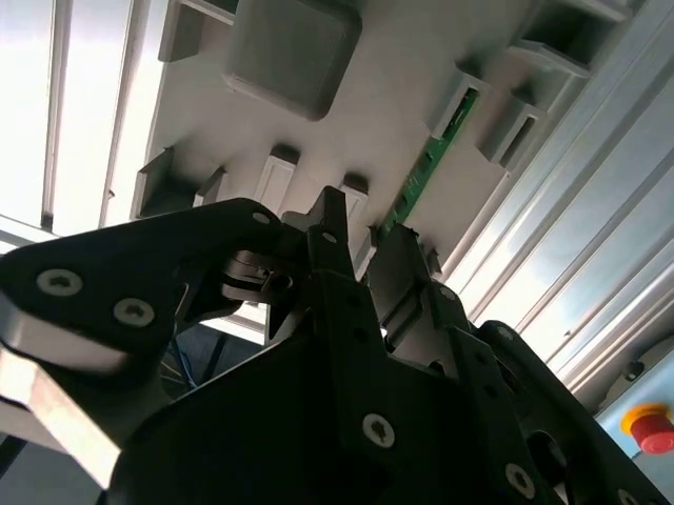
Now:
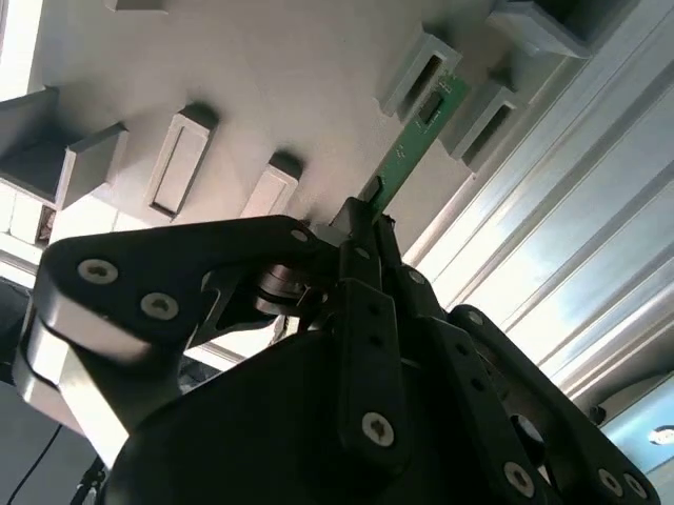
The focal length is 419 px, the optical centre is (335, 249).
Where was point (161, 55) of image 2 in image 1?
[253, 111]
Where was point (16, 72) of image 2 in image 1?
[140, 138]
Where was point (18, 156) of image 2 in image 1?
[154, 206]
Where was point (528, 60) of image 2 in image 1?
[543, 75]
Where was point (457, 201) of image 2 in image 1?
[497, 196]
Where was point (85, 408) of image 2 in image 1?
on the gripper
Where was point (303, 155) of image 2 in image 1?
[368, 174]
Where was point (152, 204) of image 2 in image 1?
hidden
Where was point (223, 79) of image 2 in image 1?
[302, 123]
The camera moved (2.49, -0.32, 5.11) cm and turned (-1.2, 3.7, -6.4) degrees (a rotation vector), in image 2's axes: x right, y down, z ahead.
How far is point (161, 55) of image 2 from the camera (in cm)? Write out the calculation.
In image 1: (253, 111)
Lens distortion: small
With the camera's turn undone = (253, 111) rotated by (1.2, -3.7, 6.4) degrees = (241, 89)
Parallax in x = 241 - 161 = 80 px
Pixels from centre = 241 - 335 = -94 px
Depth = (focal length * move right - pixels from centre * move ahead) / parallax = (419 * 2.49 - (-94) * 5.11) / 80 = (1043.31 - (-480.34)) / 80 = 1523.65 / 80 = 19.0 cm
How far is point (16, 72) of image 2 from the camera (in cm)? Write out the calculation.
In image 1: (140, 138)
Lens distortion: small
With the camera's turn undone = (140, 138) rotated by (1.2, -3.7, 6.4) degrees = (120, 101)
Parallax in x = 120 - 16 = 104 px
Pixels from centre = 120 - 335 = -215 px
Depth = (focal length * move right - pixels from centre * move ahead) / parallax = (419 * 2.49 - (-215) * 5.11) / 104 = (1043.31 - (-1098.65)) / 104 = 2141.96 / 104 = 20.6 cm
